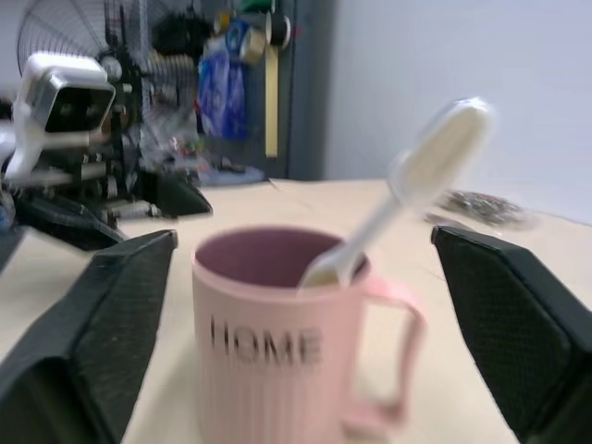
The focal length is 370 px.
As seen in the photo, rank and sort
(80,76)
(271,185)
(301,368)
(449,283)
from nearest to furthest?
(449,283)
(301,368)
(80,76)
(271,185)

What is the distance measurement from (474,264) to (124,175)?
227mm

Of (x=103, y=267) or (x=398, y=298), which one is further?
(x=398, y=298)

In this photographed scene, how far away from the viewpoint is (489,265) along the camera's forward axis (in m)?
0.075

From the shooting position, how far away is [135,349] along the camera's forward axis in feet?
0.238

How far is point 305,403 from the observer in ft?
0.484

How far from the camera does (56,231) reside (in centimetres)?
20.5

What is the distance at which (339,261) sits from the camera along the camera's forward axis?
150 millimetres

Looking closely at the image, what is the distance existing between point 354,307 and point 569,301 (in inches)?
3.66

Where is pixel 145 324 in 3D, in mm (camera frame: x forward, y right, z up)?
(78, -31, -22)

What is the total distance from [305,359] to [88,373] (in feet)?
0.314

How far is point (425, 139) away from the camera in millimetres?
133

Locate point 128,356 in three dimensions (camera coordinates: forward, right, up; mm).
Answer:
(69, -31, -26)

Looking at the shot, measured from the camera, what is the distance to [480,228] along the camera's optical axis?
0.544 meters

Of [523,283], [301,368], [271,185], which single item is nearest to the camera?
[523,283]

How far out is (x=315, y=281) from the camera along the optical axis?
6.10 inches

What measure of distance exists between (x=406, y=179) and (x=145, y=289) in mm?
97

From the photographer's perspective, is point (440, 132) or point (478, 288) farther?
point (440, 132)

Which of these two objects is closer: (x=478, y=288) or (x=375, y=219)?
(x=478, y=288)

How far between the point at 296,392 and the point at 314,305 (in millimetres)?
39

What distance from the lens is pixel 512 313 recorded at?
6.7 centimetres

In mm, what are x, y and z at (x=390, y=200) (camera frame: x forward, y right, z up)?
(143, 39, 8)

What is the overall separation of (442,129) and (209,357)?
12.6 centimetres
